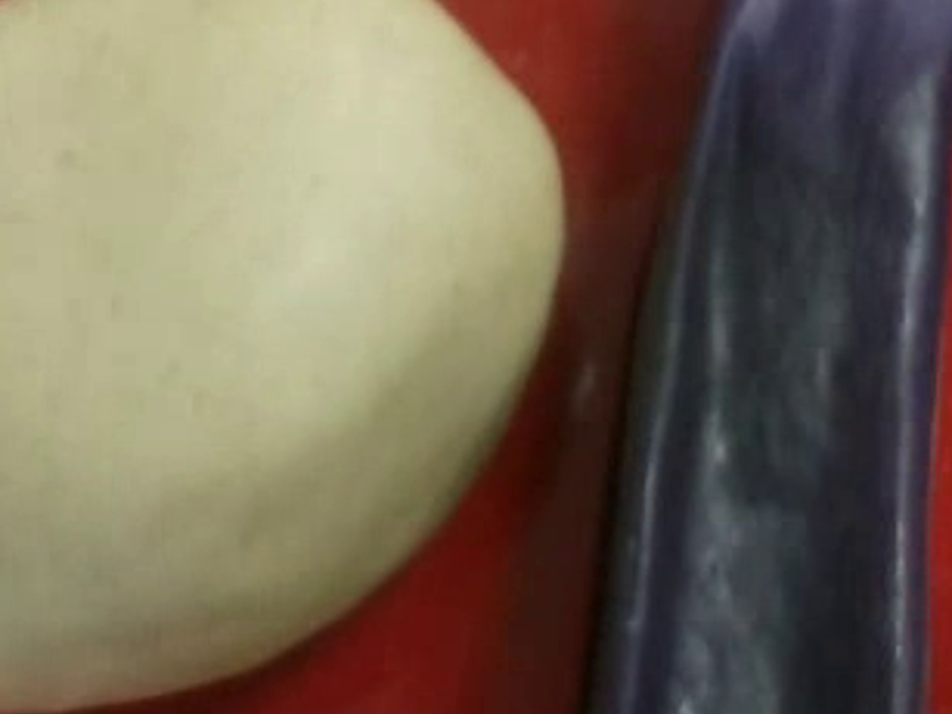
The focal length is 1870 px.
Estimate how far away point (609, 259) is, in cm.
23.6
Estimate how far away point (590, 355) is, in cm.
23.5
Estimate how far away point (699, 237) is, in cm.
17.9
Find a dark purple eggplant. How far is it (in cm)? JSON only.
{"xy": [758, 696], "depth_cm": 17.3}
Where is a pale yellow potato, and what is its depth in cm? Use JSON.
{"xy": [200, 243], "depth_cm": 17.8}
